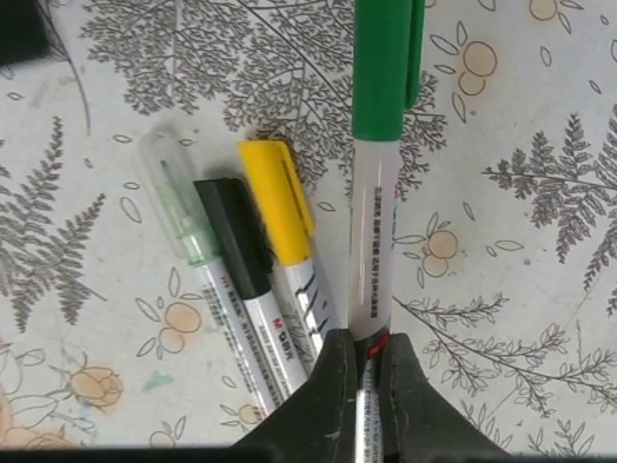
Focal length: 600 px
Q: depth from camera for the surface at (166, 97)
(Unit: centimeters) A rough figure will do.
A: approx. 20 cm
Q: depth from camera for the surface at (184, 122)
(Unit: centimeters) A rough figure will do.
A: approx. 20 cm
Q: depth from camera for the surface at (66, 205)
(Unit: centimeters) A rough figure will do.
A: approx. 21 cm
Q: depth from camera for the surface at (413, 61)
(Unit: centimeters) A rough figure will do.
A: approx. 13 cm
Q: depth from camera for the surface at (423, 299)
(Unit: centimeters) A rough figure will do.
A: approx. 20 cm
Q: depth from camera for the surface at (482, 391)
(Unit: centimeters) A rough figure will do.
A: approx. 20 cm
